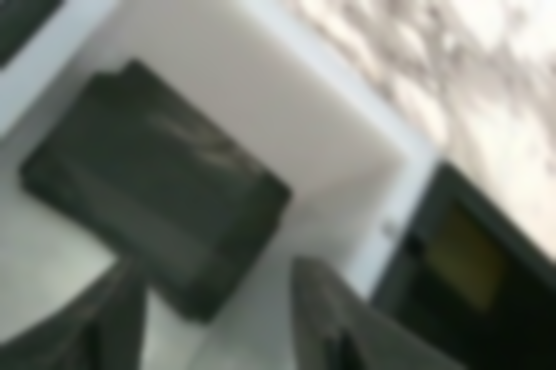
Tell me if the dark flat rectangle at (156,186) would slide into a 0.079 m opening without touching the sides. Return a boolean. True
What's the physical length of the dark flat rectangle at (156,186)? Somewhere around 0.090 m.
